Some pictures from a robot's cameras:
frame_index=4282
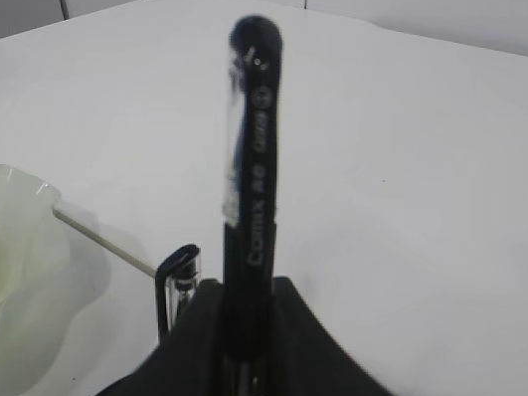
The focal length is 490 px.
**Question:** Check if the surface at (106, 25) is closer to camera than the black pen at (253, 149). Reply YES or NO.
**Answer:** NO

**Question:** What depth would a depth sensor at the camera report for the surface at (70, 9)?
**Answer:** 132.3 centimetres

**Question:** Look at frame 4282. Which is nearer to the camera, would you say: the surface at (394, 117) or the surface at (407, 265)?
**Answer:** the surface at (407, 265)

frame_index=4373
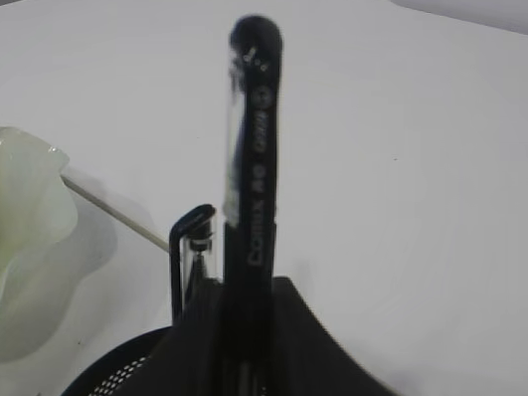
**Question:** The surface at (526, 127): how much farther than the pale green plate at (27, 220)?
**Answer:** 15.6 centimetres

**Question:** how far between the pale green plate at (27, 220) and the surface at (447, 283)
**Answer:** 26.8 centimetres

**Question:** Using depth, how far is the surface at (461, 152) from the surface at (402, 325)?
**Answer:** 20.8 centimetres

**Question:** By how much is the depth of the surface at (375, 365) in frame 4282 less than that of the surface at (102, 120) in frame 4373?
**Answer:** 18.6 centimetres

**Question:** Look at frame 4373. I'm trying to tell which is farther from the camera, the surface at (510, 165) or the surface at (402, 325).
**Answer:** the surface at (510, 165)

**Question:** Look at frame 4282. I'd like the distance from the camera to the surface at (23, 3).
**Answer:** 124.0 centimetres

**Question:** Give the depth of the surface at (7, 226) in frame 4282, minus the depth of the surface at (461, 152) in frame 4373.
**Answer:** -10.4 centimetres

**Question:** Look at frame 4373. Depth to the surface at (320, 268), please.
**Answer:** 31.6 centimetres

